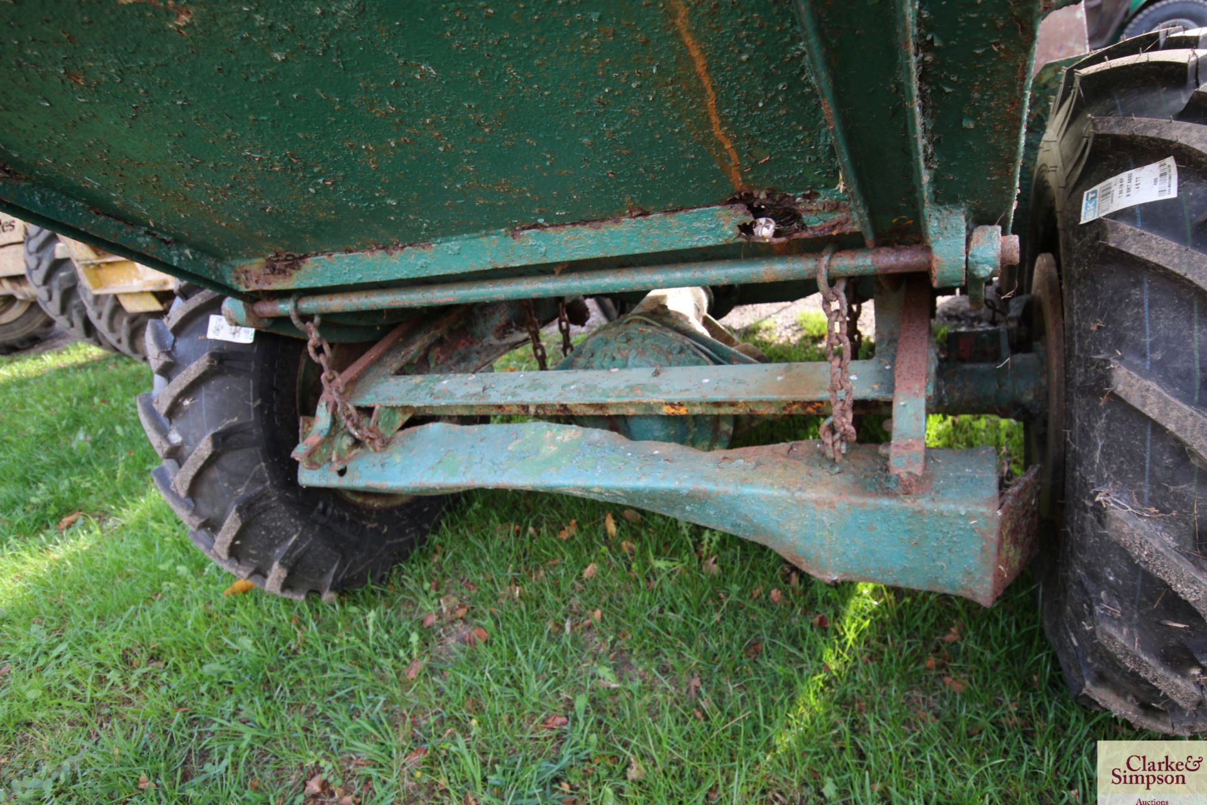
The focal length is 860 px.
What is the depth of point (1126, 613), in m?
1.000
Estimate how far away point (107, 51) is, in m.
0.881
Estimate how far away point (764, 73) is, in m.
0.845
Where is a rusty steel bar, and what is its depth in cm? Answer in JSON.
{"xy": [706, 387], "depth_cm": 127.2}
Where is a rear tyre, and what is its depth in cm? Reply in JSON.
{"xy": [256, 467], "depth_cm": 152.9}
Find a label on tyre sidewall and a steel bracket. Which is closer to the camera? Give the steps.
Label on tyre sidewall: pixel (1131, 190), depth ≈ 101.7 cm
Steel bracket: pixel (739, 495), depth ≈ 118.4 cm
Comparison: 101.7 < 118.4
Closer to the camera: label on tyre sidewall
